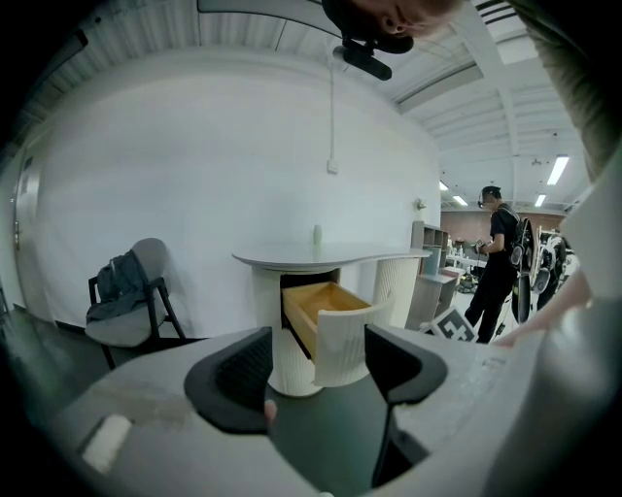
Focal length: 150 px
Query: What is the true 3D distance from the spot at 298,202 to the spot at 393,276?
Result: 76.3cm.
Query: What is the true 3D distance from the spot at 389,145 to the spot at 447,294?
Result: 178.0cm.
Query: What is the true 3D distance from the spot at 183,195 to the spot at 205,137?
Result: 36.7cm.
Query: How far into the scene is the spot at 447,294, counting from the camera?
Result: 135.9cm.
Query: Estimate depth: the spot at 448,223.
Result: 342.7cm.
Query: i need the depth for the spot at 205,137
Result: 60.2cm.
